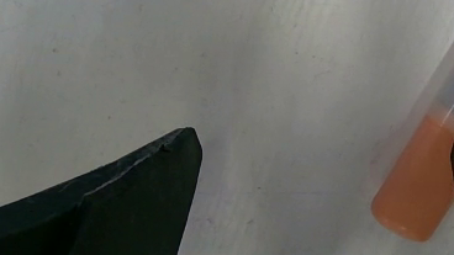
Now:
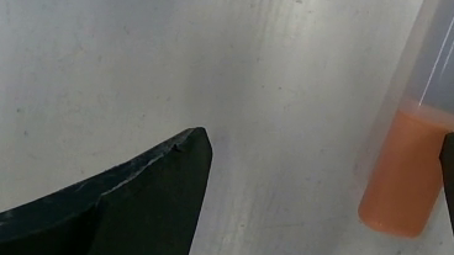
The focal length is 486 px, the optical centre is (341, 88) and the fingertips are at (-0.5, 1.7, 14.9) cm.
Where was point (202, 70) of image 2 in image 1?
[239, 29]
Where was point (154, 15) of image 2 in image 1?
out of view
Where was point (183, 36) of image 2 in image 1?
out of view
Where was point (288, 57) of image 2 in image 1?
[325, 26]
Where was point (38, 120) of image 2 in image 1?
[73, 62]
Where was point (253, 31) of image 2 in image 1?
out of view
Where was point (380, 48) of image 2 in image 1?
[418, 25]
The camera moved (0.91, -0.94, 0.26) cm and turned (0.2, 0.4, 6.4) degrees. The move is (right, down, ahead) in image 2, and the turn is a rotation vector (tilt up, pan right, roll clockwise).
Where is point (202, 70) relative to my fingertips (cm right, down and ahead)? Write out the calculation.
Same point in image 1: (239, 29)
Lens distortion: small
With the camera's turn undone = (239, 29) rotated by (-0.2, -0.4, -6.4) degrees = (230, 43)
Shift in x = 230 − 202 = 28 px
Pixels from centre = 230 − 341 = -111 px
Depth = (focal length × move right − pixels from centre × move ahead) / shift = (486 × 0.91 − (-111) × 0.26) / 28 = (442.26 − (-28.86)) / 28 = 471.12 / 28 = 16.8 cm
Right of the camera = (x − centre x) × depth / focal length = (202 − 341) × 16.8 / 486 = -4.8 cm
Down from the camera = (y − centre y) × depth / focal length = (70 − 88) × 16.8 / 486 = -0.6 cm
From the fingertips = (right, down, depth) − fingertips = (-4.8, -0.6, 16.8) − (-0.5, 1.7, 14.9) = (-4.3, -2.3, 1.9) cm
Is that point where the fingertips would close? no
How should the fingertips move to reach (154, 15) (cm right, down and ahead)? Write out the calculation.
Same point in image 1: out of view, so can't triangulate
Estimated depth ≈ 16.3 cm
Right of the camera = (x − centre x) × depth / focal length = (154 − 341) × 16.3 / 486 = -6.3 cm
Down from the camera = (y − centre y) × depth / focal length = (15 − 88) × 16.3 / 486 = -2.4 cm
From the fingertips = (right, down, depth) − fingertips = (-6.3, -2.4, 16.3) − (-0.5, 1.7, 14.9) = (-5.8, -4.1, 1.4) cm
Is that point where the fingertips would close? no
